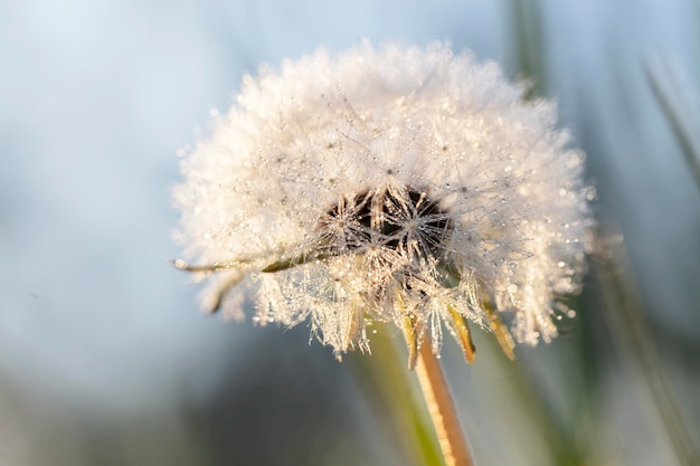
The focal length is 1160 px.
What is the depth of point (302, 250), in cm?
10.8
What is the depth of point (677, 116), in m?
0.114
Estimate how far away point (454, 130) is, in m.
0.116
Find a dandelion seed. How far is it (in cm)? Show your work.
Position in the image: (386, 201)
Edge pixels: (178, 188), (587, 215)
Span in pixels = sqrt((587 - 178)**2 + (215 - 188)**2) = 410 px
Actual span ~ 4.0 cm
Distance = focal length * actual span / span in pixels = 1160 * 4.0 / 410 = 11.3 cm
